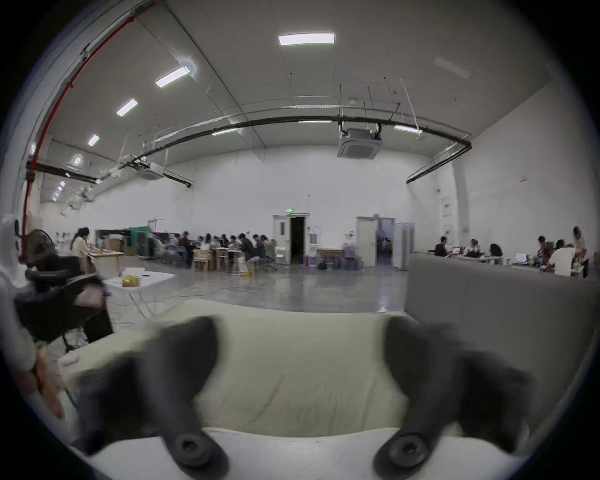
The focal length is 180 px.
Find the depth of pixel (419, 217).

~695 cm

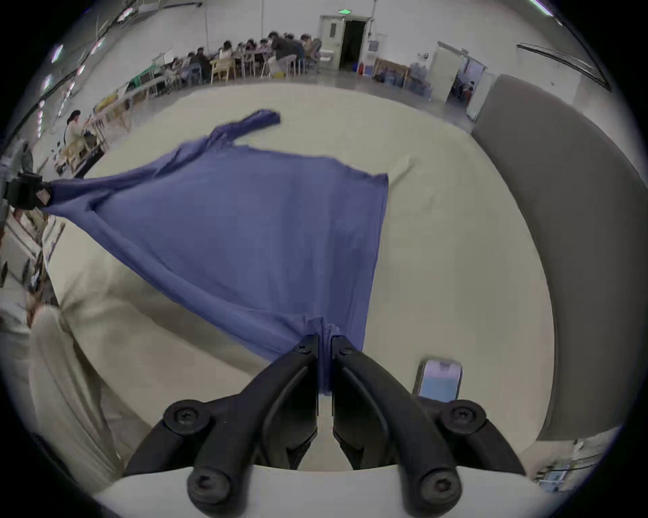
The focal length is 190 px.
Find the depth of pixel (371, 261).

~22 cm

